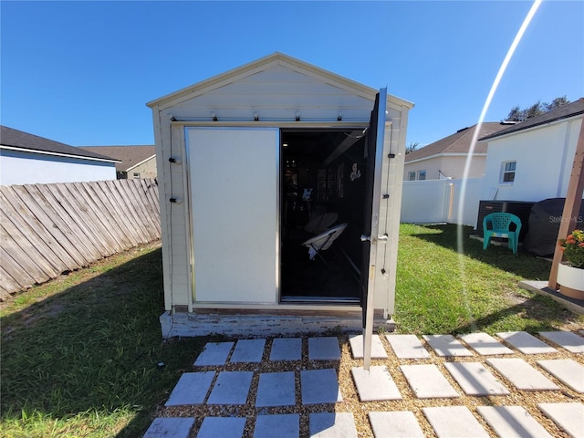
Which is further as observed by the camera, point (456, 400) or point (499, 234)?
point (499, 234)

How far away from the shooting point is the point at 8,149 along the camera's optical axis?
861cm

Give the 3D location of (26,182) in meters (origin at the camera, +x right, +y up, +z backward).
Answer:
(-10.45, 1.46, -9.38)

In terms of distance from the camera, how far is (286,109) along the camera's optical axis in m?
2.44

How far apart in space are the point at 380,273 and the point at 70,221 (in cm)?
580

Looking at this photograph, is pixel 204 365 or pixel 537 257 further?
pixel 537 257

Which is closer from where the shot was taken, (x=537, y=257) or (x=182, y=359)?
(x=182, y=359)

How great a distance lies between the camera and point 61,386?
2025 mm

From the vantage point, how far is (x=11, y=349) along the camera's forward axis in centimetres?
246

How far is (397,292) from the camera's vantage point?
11.6 ft

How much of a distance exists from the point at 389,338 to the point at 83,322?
3617 millimetres

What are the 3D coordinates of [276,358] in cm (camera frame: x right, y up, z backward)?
(-15, -135, -231)

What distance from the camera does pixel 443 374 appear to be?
6.75ft

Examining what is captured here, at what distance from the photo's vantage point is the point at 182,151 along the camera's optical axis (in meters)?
2.50

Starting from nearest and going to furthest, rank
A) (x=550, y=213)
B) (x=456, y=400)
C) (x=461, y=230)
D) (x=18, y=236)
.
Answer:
(x=456, y=400)
(x=18, y=236)
(x=550, y=213)
(x=461, y=230)

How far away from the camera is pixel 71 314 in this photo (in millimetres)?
3094

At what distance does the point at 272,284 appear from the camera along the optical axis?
265cm

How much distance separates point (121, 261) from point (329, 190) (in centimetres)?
557

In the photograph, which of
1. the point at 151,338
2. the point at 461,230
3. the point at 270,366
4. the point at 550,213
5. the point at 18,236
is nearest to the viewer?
the point at 270,366

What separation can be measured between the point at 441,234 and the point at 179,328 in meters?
8.13

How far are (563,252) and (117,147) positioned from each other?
104 feet

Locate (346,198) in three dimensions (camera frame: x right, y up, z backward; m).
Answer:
(1.33, 0.50, -5.84)

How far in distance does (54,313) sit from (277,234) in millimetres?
3190
